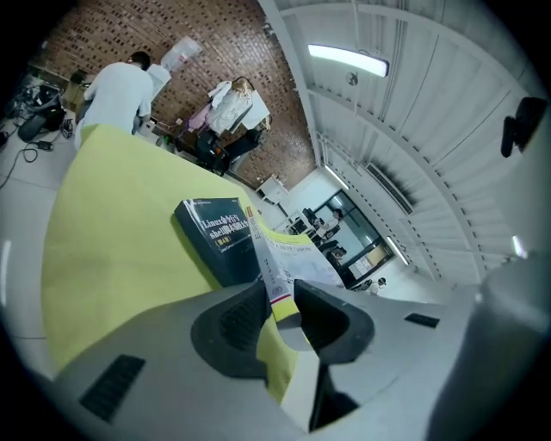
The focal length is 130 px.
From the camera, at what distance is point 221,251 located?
0.214 m

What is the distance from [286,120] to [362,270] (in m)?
5.812

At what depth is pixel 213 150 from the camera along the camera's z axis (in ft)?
5.563

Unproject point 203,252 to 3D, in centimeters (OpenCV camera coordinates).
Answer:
(-12.6, 5.6, 20.3)

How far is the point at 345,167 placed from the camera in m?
4.077

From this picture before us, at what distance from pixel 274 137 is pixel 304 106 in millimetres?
1108

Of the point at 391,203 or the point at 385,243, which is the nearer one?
the point at 391,203

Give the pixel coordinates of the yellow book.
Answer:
[285,267]

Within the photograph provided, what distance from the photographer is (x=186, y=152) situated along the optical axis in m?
1.959

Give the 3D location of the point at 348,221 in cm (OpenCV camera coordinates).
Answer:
(289.7, 6.6, 489.1)

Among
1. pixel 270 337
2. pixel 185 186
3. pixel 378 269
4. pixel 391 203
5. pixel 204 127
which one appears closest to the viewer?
pixel 270 337

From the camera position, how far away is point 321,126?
3279mm

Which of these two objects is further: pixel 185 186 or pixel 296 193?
pixel 296 193

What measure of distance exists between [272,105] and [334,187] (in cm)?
378.3

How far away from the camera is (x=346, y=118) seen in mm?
2265

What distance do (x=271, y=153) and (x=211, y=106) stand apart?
7.249ft

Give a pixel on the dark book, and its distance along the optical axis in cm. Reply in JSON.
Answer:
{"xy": [220, 241], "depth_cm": 22.7}

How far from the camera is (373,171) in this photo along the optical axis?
2.447m

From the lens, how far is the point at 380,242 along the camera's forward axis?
4399 mm
